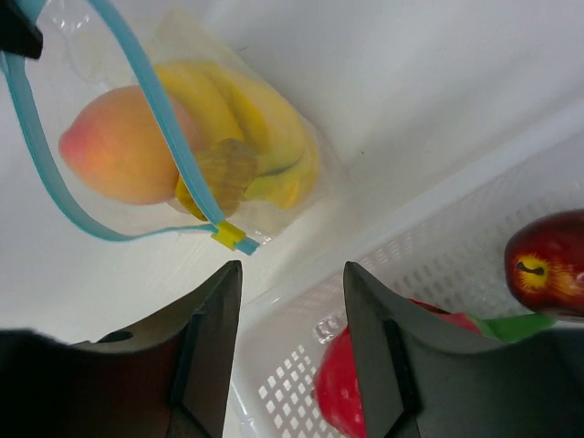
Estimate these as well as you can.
Find the depth of the spot at (121, 317).
The spot at (121, 317) is at a depth of 35.1 centimetres.
Quick one: how much further out is the spot at (84, 103) than the spot at (450, 13)?
Measured from the camera, the spot at (84, 103) sits behind the spot at (450, 13) by 6.2 centimetres.
I'd like the distance from the camera to the spot at (272, 411).
From where the picture was taken, the spot at (272, 411) is about 23.0 centimetres away.
What's the z-distance of the spot at (95, 130) from the camera?
From the viewpoint of this photo, the spot at (95, 130) is 20.5 centimetres away.
whats closer to the camera the spot at (91, 146) or the spot at (498, 308)
When the spot at (91, 146) and the spot at (498, 308) are compared by distance to the camera, the closer is the spot at (91, 146).
